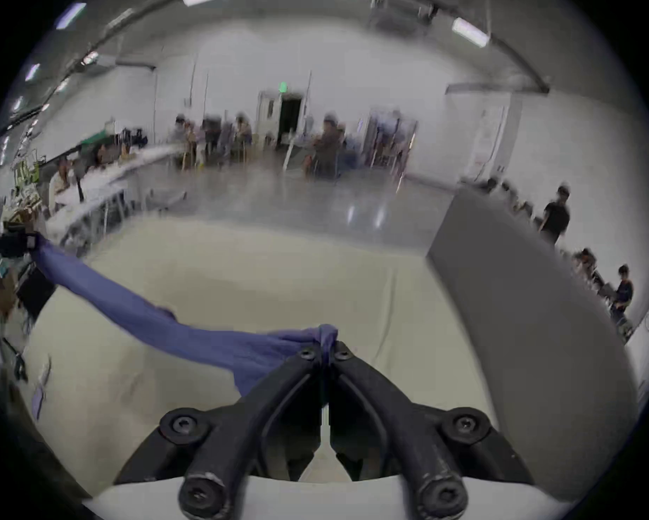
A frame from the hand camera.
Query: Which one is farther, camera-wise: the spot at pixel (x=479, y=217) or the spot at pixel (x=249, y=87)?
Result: The spot at pixel (x=249, y=87)
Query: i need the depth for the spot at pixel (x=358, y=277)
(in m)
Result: About 0.85 meters
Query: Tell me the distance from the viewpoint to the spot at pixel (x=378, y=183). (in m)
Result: About 4.56 meters
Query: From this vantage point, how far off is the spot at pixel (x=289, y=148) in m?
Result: About 3.51 meters
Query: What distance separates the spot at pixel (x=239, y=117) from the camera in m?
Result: About 3.98 meters
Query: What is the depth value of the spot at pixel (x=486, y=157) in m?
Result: About 4.65 meters
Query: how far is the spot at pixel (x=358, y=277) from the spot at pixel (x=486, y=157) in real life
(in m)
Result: About 7.39 meters
